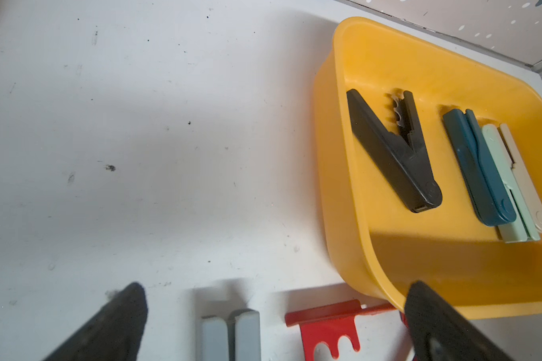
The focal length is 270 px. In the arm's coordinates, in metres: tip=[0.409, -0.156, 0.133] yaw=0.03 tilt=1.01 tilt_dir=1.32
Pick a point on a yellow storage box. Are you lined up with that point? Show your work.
Yellow storage box: pixel (349, 239)
Spot straight below the gripper: (208, 292)
Error right in the picture ≈ 0.081 m
Error up in the picture ≈ 0.031 m
Picture right, in the arm's axes = (cos(yaw), sin(yaw)) = (cos(0.03), sin(0.03)) = (1.000, 0.030)
Picture up, in the arm's axes = (-sin(yaw), cos(yaw)) = (-0.030, 1.000)
Move = error right * picture right + error up * picture up = 0.081 * (1.000, 0.030) + 0.031 * (-0.030, 1.000) = (0.080, 0.033) m
New position = tip + move = (0.409, -0.156) + (0.080, 0.033) = (0.489, -0.123) m
Length of the move = sqrt(0.080^2 + 0.033^2) = 0.087 m
Lined up (within 0.02 m)? 0.087 >= 0.02, so no
